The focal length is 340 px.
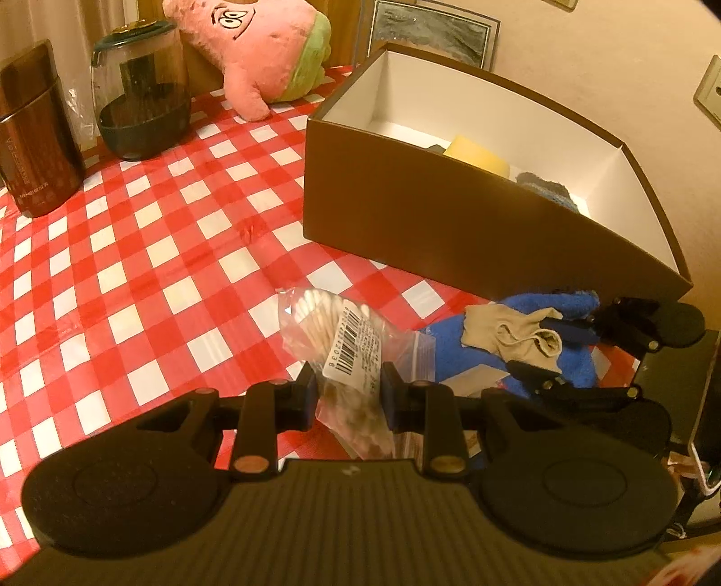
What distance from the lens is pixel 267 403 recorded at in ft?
0.288

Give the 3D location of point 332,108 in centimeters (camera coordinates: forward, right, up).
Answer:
(22.5, -1.4, 13.3)

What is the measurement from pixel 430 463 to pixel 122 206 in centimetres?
36.1

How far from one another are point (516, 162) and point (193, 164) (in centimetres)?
40.8

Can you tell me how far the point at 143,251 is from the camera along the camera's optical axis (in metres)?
0.261

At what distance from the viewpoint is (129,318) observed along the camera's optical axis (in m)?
0.226

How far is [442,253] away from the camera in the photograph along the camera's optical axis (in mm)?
251

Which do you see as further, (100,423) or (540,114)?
(540,114)

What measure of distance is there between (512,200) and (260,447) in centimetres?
19.5

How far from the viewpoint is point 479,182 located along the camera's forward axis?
0.189 meters

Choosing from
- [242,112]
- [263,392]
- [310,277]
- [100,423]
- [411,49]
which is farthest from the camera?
[242,112]

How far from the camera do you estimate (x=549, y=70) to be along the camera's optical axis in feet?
1.210

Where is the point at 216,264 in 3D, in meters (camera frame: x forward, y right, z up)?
(0.265, -0.113, 0.019)

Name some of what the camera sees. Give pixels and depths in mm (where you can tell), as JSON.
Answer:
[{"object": "brown canister", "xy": [36, 131]}, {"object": "red checked tablecloth", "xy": [135, 253], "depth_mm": 259}, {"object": "pink plush toy", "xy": [262, 50], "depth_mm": 318}, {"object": "glass jar", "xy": [140, 90]}, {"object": "brown box", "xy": [406, 212], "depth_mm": 229}, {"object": "yellow sponge", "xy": [478, 156], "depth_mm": 309}]

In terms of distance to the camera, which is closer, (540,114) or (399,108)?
(540,114)

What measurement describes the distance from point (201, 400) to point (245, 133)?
36.7 cm

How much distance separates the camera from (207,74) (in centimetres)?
39.1

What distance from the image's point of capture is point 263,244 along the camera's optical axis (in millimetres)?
280
